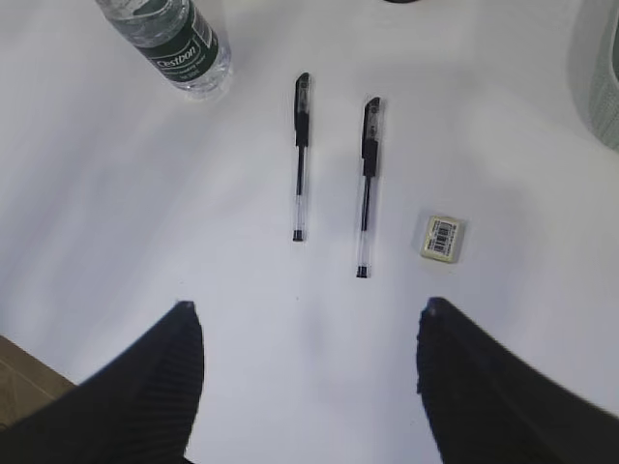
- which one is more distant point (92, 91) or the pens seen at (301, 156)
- Point (92, 91).
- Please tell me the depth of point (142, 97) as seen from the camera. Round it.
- 47 cm.
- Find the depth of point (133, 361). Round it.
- 9 cm.
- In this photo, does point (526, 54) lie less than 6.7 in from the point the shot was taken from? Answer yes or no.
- No.
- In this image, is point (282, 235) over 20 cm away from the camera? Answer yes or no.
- Yes.
